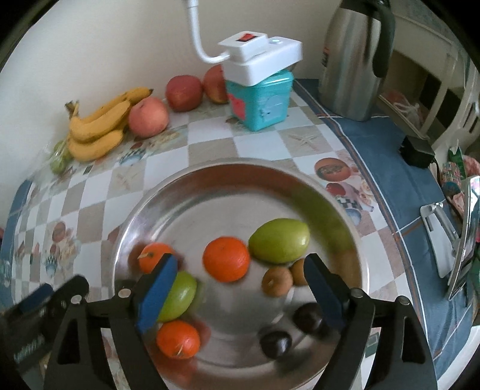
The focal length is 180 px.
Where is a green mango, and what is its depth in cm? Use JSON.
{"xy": [280, 240], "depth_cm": 14.1}
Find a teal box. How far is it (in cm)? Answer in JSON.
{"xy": [259, 106], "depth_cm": 21.0}
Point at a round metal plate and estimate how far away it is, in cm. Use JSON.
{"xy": [205, 202], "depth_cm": 19.5}
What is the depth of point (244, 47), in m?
0.13
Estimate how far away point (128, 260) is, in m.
0.15
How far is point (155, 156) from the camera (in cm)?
24.1
